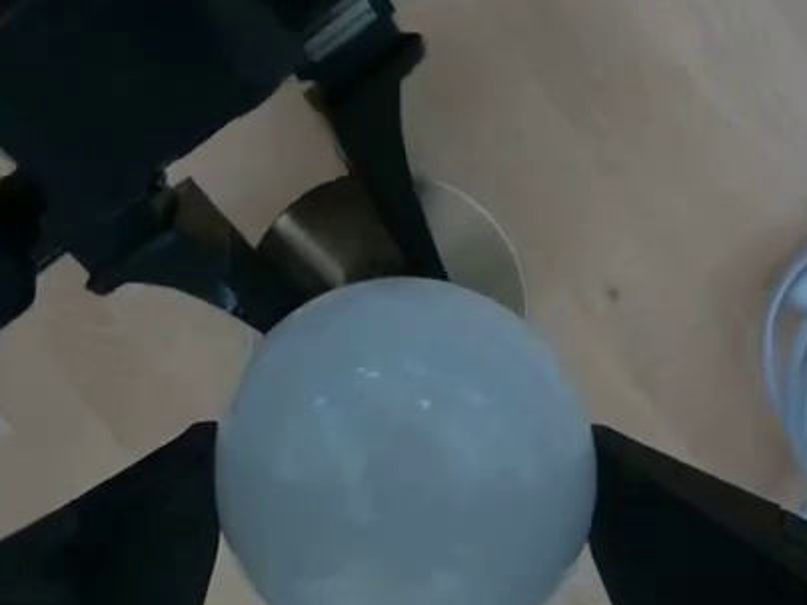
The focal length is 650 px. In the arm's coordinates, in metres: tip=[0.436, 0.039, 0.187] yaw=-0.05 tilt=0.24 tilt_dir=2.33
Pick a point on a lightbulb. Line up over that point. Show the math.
Lightbulb: pixel (400, 466)
Spot straight below the gripper: (403, 441)
Gap right in the picture ≈ 0.001 m
Gap up in the picture ≈ 0.002 m
Picture right, in the arm's axes = (cos(yaw), sin(yaw)) = (cos(-0.05), sin(-0.05)) = (0.999, -0.050)
Picture up, in the arm's axes = (-sin(yaw), cos(yaw)) = (0.050, 0.999)
Move = gap right × picture right + gap up × picture up = 0.001 × (0.999, -0.050) + 0.002 × (0.050, 0.999) = (0.001, 0.002) m
New position = tip + move = (0.436, 0.039) + (0.001, 0.002) = (0.437, 0.041) m
Distance to move = √(0.001² + 0.002²) = 0.002 m
Lined up before moving (within 0.02 m)? 0.002 < 0.02, so yes
